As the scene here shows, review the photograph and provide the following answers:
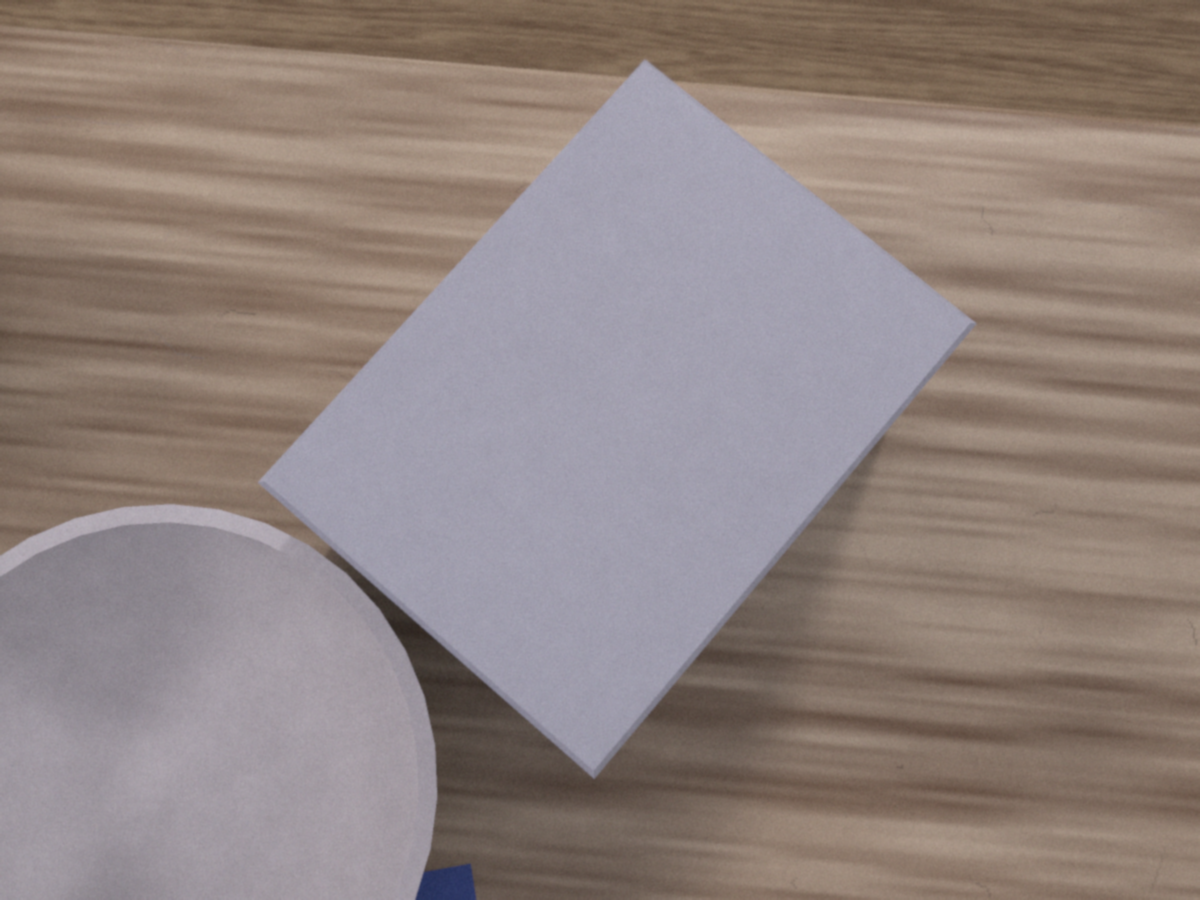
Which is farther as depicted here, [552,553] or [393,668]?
[393,668]

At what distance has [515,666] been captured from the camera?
20.8 cm

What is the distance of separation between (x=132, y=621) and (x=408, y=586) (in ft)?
0.26

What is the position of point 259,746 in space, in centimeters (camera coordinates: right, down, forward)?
(-6.1, 5.3, 26.5)

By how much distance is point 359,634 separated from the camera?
0.25 m

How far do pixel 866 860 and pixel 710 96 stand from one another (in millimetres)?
148

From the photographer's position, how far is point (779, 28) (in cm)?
122.0

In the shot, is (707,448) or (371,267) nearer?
(707,448)

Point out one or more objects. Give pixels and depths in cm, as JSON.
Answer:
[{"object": "box", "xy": [617, 414], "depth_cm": 21.4}]

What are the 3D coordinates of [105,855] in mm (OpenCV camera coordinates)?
(-87, 72, 261)

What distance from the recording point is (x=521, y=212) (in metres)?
0.22

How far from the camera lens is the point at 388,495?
21.2cm

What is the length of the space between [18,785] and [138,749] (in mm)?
21

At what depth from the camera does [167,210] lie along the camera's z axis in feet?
0.95

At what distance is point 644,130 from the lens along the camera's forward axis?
223mm

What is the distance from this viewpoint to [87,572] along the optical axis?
25.6cm

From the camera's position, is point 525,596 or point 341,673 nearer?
point 525,596

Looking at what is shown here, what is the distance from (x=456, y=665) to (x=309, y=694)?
0.088 feet
